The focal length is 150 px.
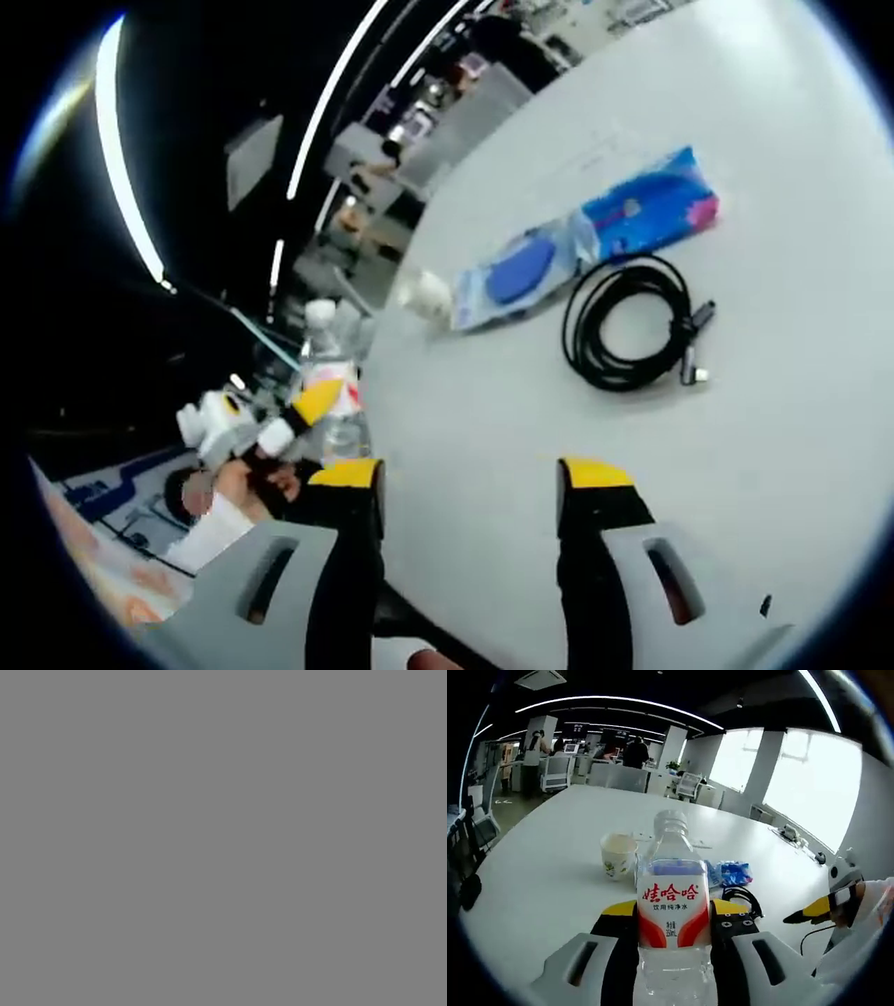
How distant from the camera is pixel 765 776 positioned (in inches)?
92.45

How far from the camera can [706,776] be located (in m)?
4.418

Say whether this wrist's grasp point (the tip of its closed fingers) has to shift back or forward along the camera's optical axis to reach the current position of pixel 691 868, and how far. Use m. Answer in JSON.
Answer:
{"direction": "back", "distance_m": 0.029}

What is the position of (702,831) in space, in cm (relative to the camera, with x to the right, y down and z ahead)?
(12.3, -2.2, 65.6)

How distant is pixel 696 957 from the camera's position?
0.069 metres

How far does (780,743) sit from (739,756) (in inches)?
50.97

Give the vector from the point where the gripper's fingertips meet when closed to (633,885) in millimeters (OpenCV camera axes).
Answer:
(-82, 53, 162)

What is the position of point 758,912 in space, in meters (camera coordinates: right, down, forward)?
(0.197, 0.179, 0.272)

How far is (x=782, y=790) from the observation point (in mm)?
2054

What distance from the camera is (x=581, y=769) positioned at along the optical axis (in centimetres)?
371.8

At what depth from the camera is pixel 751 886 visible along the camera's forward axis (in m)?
0.388

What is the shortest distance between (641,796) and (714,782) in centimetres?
365.8

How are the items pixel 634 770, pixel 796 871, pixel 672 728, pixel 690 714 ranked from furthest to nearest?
pixel 672 728
pixel 690 714
pixel 634 770
pixel 796 871

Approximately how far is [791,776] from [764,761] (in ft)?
2.368

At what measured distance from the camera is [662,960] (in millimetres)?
67

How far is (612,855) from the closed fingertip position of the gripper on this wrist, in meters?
0.161

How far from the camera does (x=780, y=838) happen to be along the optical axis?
1.063m

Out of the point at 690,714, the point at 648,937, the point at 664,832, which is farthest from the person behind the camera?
the point at 690,714

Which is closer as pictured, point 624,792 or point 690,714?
point 624,792

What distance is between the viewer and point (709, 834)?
2.142 ft

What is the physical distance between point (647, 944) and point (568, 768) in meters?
2.600

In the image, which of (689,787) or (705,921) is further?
(689,787)

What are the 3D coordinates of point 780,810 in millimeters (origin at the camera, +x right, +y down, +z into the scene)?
(1887, -457, 2094)

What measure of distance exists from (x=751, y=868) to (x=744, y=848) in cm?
16.2

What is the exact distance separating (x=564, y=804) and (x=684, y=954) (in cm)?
69.3

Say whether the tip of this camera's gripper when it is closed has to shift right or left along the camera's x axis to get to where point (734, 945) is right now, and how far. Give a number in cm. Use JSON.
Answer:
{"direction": "right", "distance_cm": 3.0}

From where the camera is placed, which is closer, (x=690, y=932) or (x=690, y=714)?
(x=690, y=932)
